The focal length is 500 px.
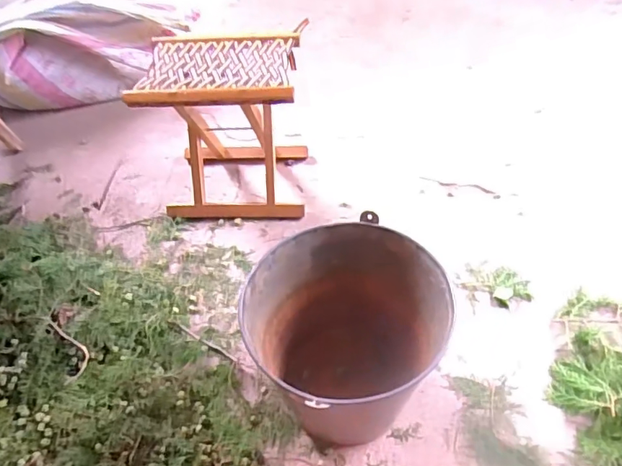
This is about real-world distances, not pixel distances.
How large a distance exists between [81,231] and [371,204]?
2.254 feet

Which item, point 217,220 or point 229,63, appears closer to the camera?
point 229,63

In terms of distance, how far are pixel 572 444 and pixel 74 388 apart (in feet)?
2.703

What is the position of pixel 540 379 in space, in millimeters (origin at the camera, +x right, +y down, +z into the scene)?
(402, 257, 882)

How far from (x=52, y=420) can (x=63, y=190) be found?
0.661 meters

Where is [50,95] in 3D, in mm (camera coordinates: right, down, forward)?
(-765, -403, 1479)

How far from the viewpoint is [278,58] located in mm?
1035

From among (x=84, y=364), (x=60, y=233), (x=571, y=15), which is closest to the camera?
(x=84, y=364)

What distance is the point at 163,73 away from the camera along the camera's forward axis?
40.07 inches

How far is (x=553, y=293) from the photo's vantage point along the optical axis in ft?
3.265

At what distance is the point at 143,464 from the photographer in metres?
0.798

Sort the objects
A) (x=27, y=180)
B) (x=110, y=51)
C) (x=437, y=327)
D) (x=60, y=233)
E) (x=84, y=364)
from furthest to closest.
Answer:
(x=110, y=51), (x=27, y=180), (x=60, y=233), (x=84, y=364), (x=437, y=327)

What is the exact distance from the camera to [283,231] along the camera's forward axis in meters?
1.147

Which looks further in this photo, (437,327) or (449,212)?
(449,212)

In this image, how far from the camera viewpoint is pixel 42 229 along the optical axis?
1168 millimetres

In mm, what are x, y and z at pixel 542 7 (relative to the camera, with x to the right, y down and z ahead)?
(904, -879, 1966)

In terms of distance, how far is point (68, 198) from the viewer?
1.276 m

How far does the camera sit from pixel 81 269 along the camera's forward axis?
1.001 metres

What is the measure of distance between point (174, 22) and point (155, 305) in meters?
0.981

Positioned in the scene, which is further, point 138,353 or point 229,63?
point 229,63

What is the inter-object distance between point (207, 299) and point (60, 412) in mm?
323

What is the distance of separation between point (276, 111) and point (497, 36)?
3.193ft

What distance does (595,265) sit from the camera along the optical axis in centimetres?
106.1
